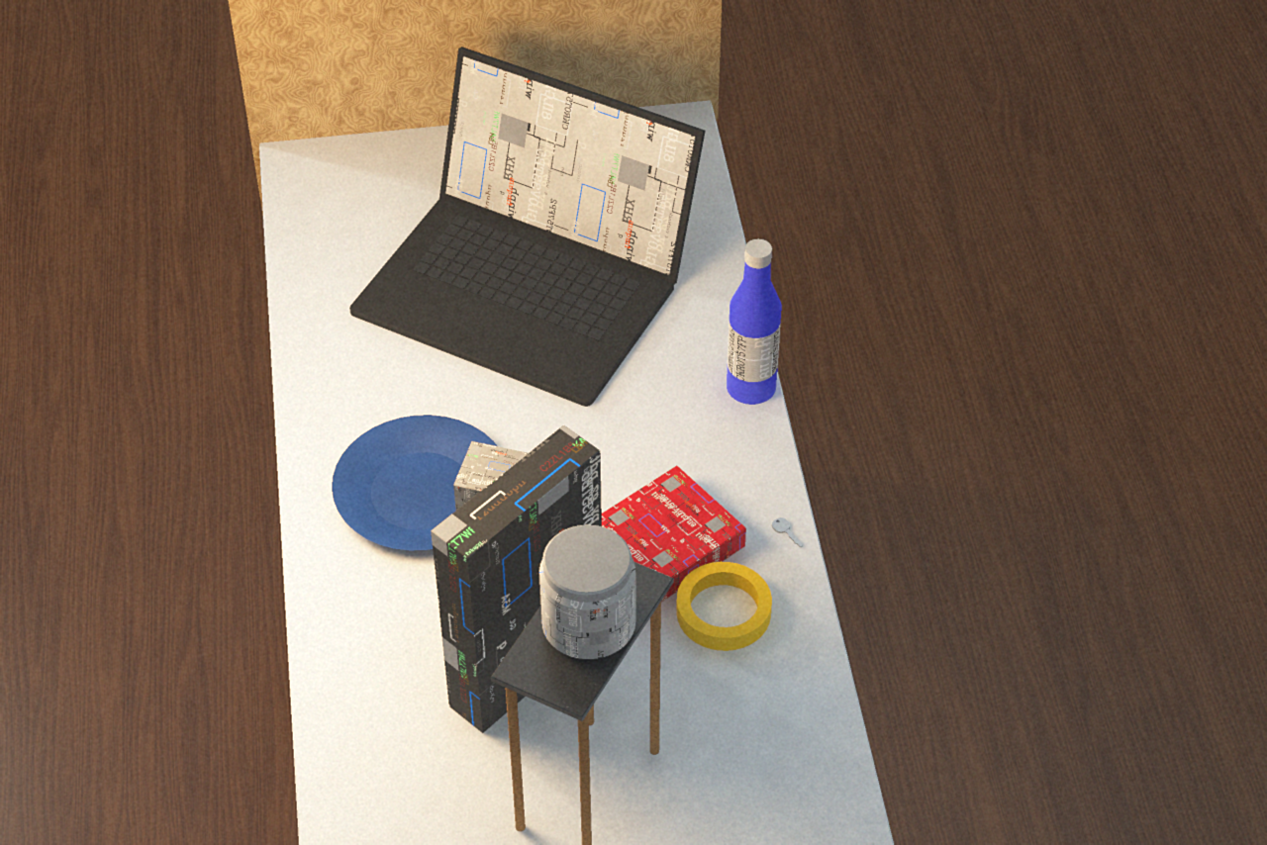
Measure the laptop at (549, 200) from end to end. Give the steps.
Real size ≈ 36.3 cm
Opposite edges: (484, 367), (592, 91)
Size in the image = √((592 − 484)² + (367 − 91)²) = 296 px
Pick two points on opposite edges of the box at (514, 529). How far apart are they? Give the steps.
Real size ≈ 29.1 cm
Opposite edges: (445, 667), (567, 427)
Size in the image = √((567 − 445)² + (667 − 427)²) = 269 px
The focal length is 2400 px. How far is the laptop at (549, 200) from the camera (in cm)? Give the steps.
Depth = focal length × real size ÷ size in the image = 2400 × 36.3 ÷ 296 = 294.3 cm
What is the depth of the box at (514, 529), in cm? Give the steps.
Depth = focal length × real size ÷ size in the image = 2400 × 29.1 ÷ 269 = 259.6 cm
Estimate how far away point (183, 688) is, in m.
3.518
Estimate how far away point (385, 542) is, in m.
2.700
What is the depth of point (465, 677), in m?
2.498
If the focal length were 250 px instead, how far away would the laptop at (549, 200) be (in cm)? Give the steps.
Depth = focal length × real size ÷ size in the image = 250 × 36.3 ÷ 296 = 30.7 cm
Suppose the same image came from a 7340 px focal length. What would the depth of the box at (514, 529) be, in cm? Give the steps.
Depth = focal length × real size ÷ size in the image = 7340 × 29.1 ÷ 269 = 794.0 cm
